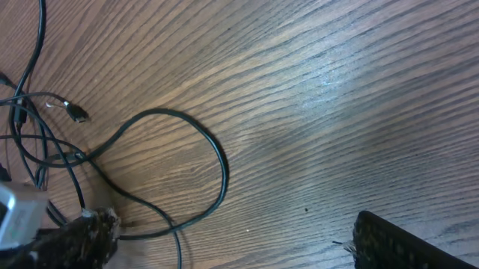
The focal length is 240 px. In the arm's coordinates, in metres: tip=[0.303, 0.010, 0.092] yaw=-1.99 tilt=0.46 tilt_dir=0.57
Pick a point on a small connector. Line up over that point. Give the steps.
Small connector: pixel (78, 115)
Spot straight below the gripper: (288, 156)
Error right in the picture ≈ -0.239 m
Error up in the picture ≈ 0.022 m
Picture right, in the arm's axes = (cos(yaw), sin(yaw)) = (cos(-1.99), sin(-1.99)) = (-0.407, -0.913)
Picture up, in the arm's axes = (-sin(yaw), cos(yaw)) = (0.913, -0.407)
Move = error right * picture right + error up * picture up = -0.239 * (-0.407, -0.913) + 0.022 * (0.913, -0.407) = (0.117, 0.209) m
New position = tip + move = (0.303, 0.010) + (0.117, 0.209) = (0.420, 0.219) m
Distance to move = sqrt(0.117^2 + 0.209^2) = 0.240 m
Lined up before moving (within 0.02 m)? 0.240 >= 0.02, so no
